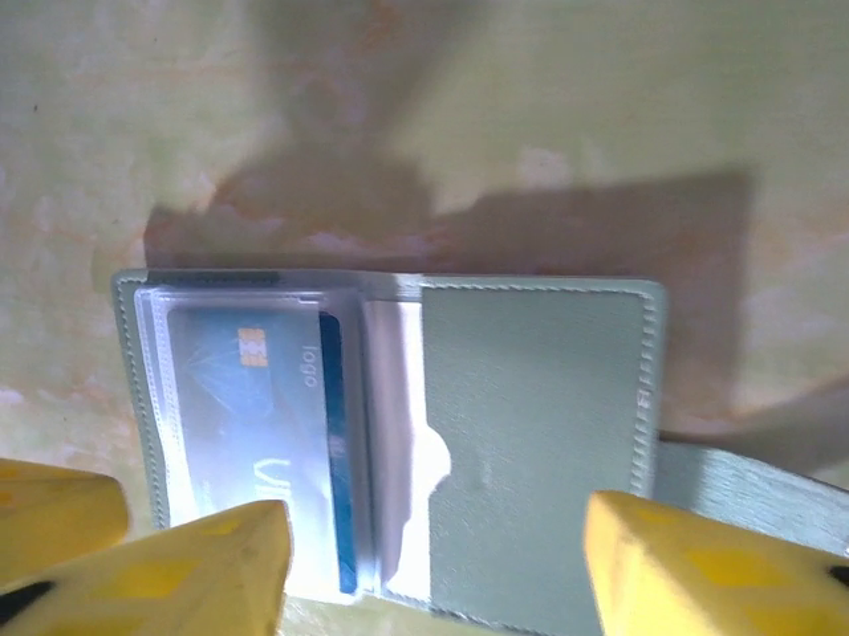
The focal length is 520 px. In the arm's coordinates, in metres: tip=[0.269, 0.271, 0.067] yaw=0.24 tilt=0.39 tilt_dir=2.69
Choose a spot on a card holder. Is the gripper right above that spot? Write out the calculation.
Card holder: pixel (511, 387)
Going straight down, the gripper lands at: (490, 421)
Gap right in the image: about 0.005 m
Gap up in the image: about 0.009 m
Image right, in the arm's axes = (cos(yaw), sin(yaw)) = (cos(0.24), sin(0.24)) = (0.971, 0.238)
Image up, in the arm's axes = (-sin(yaw), cos(yaw)) = (-0.238, 0.971)
Move = gap right * image right + gap up * image up = 0.005 * (0.971, 0.238) + 0.009 * (-0.238, 0.971) = (0.003, 0.010) m
New position = tip + move = (0.269, 0.271) + (0.003, 0.010) = (0.272, 0.281) m
Length of the move = sqrt(0.003^2 + 0.010^2) = 0.010 m
Lined up (within 0.02 m)? 0.010 < 0.02, so yes
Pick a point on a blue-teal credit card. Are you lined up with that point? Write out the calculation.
Blue-teal credit card: pixel (258, 371)
Going straight down, the gripper lands at: (490, 421)
Gap right in the image: about -0.065 m
Gap up in the image: about 0.012 m
Image right, in the arm's axes = (cos(yaw), sin(yaw)) = (cos(0.24), sin(0.24)) = (0.971, 0.238)
Image up, in the arm's axes = (-sin(yaw), cos(yaw)) = (-0.238, 0.971)
Move = gap right * image right + gap up * image up = -0.065 * (0.971, 0.238) + 0.012 * (-0.238, 0.971) = (-0.066, -0.004) m
New position = tip + move = (0.269, 0.271) + (-0.066, -0.004) = (0.203, 0.267) m
Length of the move = sqrt((-0.066)^2 + (-0.004)^2) = 0.066 m
Lined up (within 0.02 m)? 0.066 >= 0.02, so no
